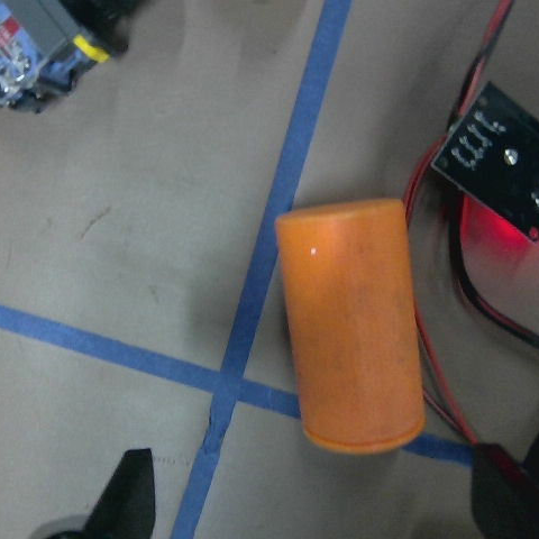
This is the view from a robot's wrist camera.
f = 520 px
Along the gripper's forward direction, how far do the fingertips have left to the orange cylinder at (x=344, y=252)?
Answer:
Roughly 1.6 centimeters ahead of the tips.
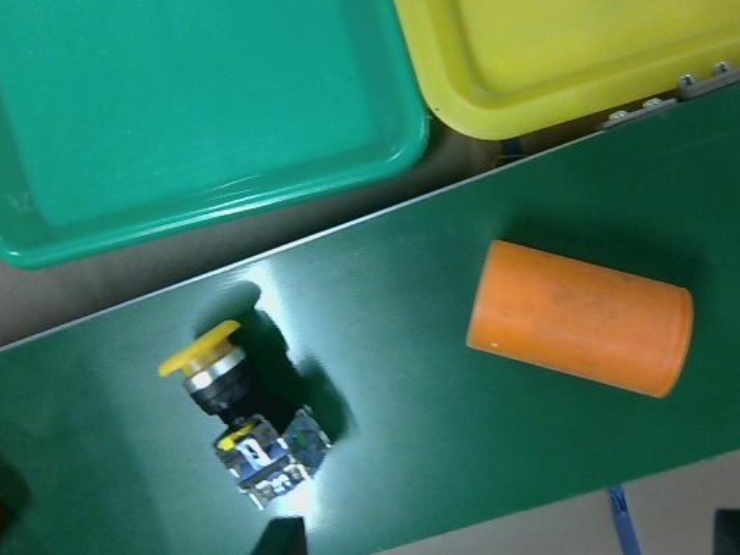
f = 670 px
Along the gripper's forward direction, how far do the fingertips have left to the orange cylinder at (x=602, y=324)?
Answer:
Roughly 9.4 centimeters ahead of the tips.
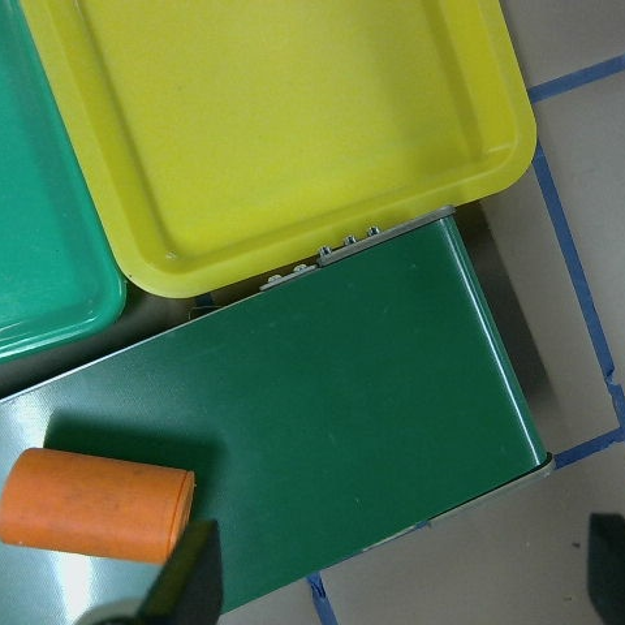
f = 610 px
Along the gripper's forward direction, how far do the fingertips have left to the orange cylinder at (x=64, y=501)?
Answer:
Roughly 12.7 centimeters ahead of the tips.
